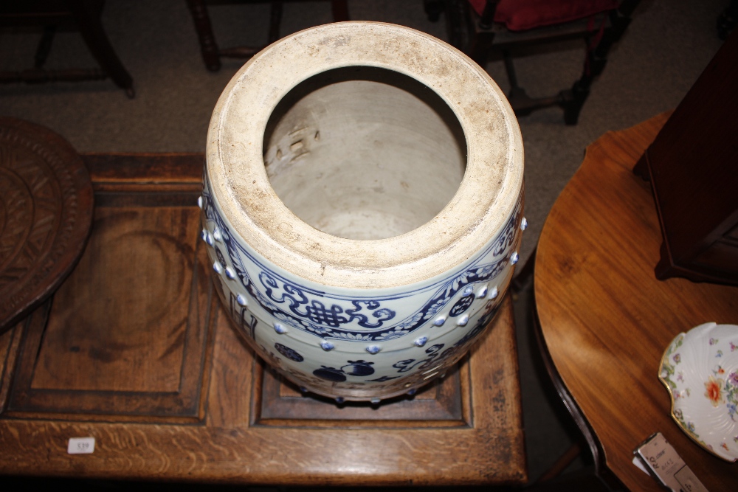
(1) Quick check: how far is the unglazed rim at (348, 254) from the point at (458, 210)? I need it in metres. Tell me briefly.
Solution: 0.112 m
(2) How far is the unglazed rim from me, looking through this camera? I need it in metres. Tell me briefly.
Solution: Around 0.804 m.
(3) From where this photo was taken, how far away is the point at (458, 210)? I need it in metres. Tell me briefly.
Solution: It's roughly 0.828 m from the lens.
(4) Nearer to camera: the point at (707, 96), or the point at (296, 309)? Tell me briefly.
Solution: That would be the point at (296, 309).
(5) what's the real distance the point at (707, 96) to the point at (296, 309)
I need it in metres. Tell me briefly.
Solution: About 0.595 m.
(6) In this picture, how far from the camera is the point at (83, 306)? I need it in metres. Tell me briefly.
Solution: Maybe 1.195 m.
